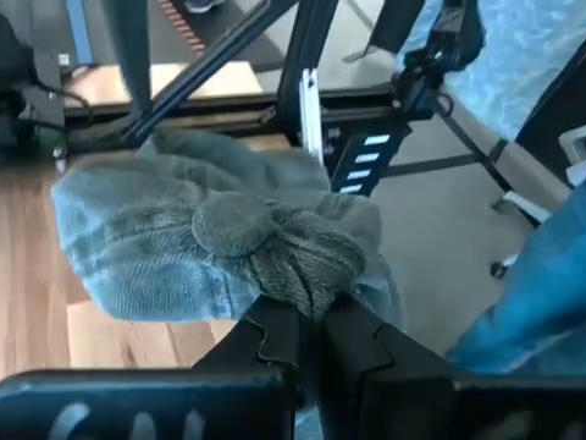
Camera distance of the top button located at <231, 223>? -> around 4.2in
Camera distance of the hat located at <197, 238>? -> around 4.2in
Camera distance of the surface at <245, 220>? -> around 4.2in
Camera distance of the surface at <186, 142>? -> around 18.6in
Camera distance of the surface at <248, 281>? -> around 3.9in
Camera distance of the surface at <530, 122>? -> around 85.8in
